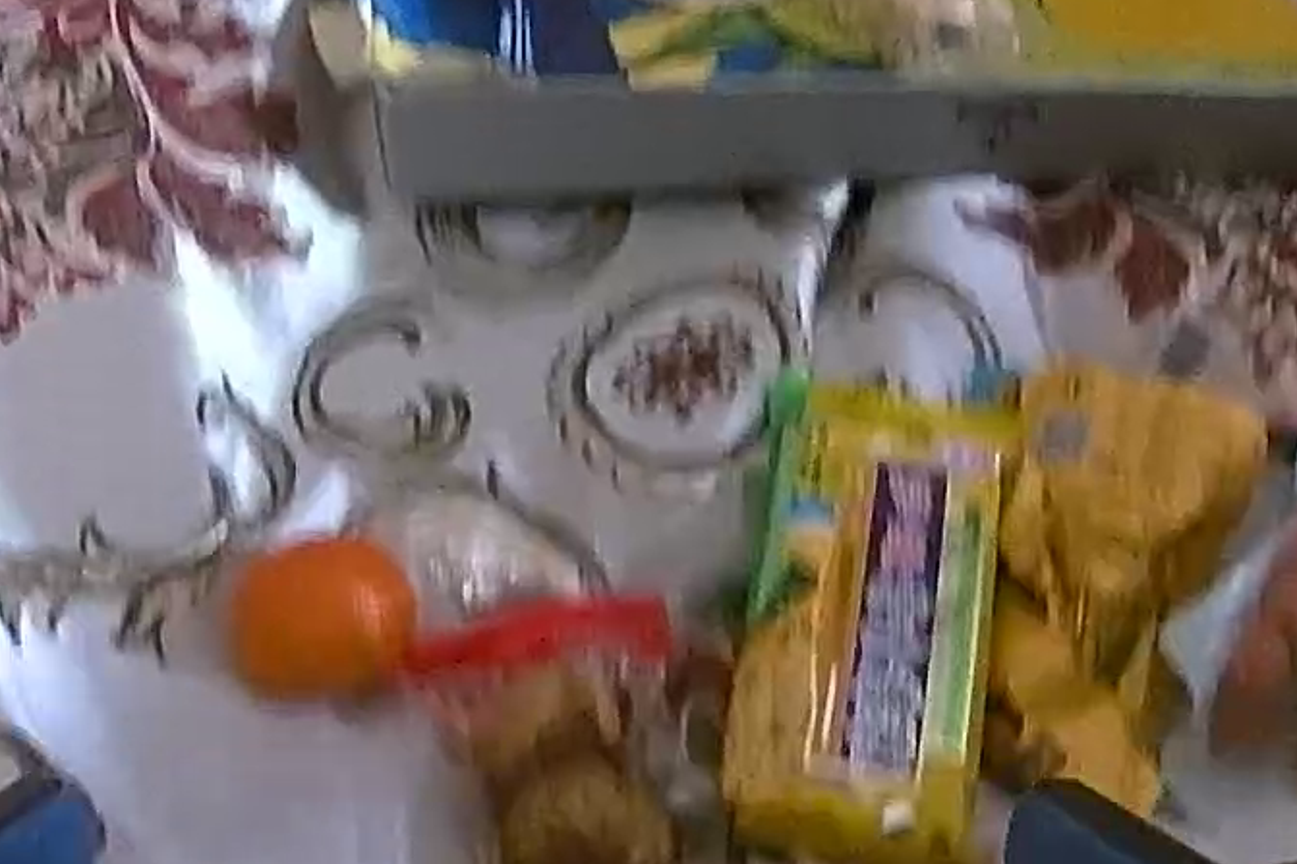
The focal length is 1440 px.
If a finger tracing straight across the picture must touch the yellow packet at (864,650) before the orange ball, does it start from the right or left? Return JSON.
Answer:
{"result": "right"}
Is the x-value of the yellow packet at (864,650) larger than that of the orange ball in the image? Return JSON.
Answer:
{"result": "yes"}
